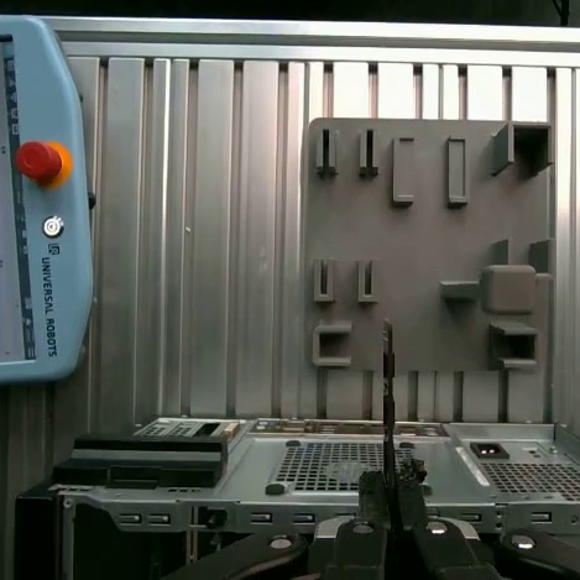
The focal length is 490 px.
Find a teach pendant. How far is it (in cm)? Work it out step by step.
Pixel: (11, 196)
Endpoints: (27, 16), (27, 381)
Size in the image = 381 − 16 = 365 px
True size ≈ 29.1 cm
Depth = focal length × true size / size in the image = 490 × 29.1 / 365 = 39.1 cm
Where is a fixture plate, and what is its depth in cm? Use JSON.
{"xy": [433, 234], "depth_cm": 42.3}
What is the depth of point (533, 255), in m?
0.414
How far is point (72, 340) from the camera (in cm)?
38.8
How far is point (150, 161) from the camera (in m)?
0.427
